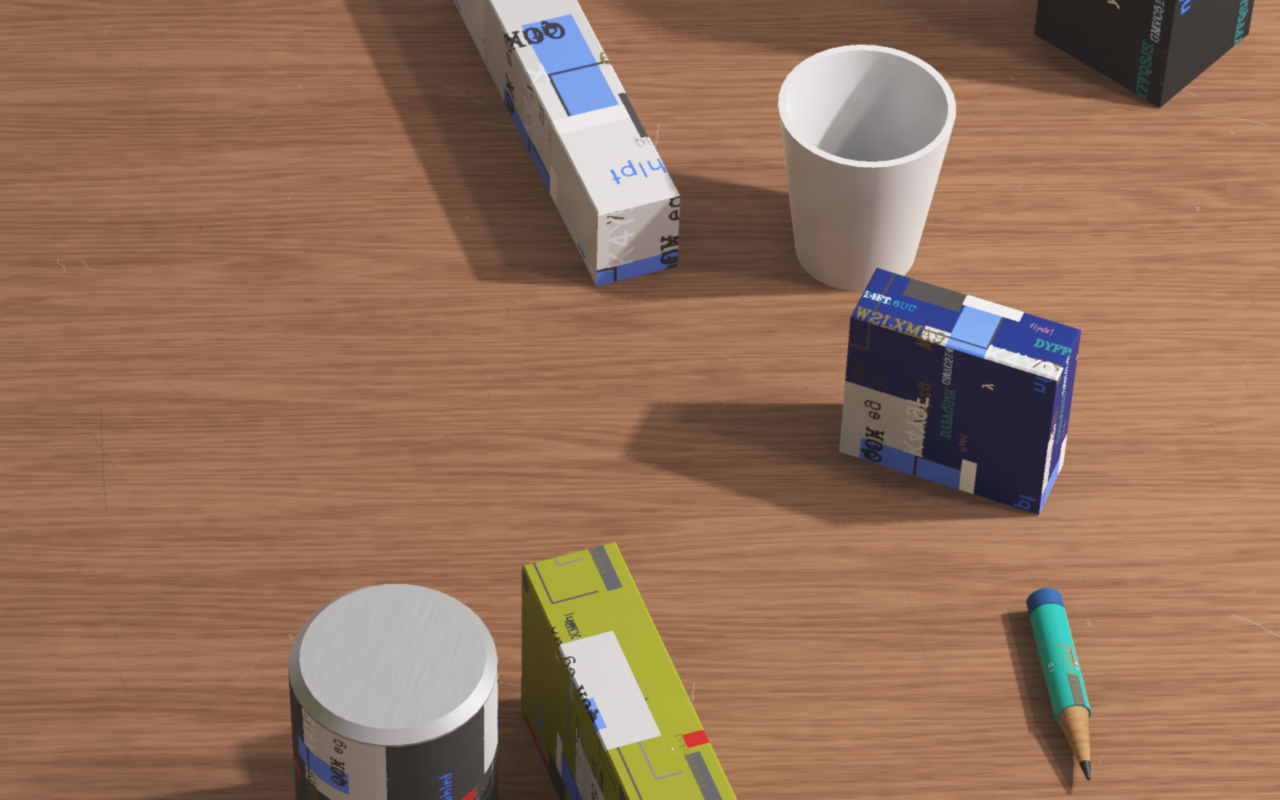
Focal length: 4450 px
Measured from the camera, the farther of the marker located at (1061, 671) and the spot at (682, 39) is the spot at (682, 39).
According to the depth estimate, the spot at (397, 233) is 1.87 meters from the camera.
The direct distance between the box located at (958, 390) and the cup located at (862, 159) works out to 0.17 meters.
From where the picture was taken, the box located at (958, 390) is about 1.74 meters away.
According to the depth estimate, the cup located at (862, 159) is 1.87 meters from the camera.
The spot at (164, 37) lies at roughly 1.95 meters from the camera.
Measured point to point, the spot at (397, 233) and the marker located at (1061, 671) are 0.36 meters apart.
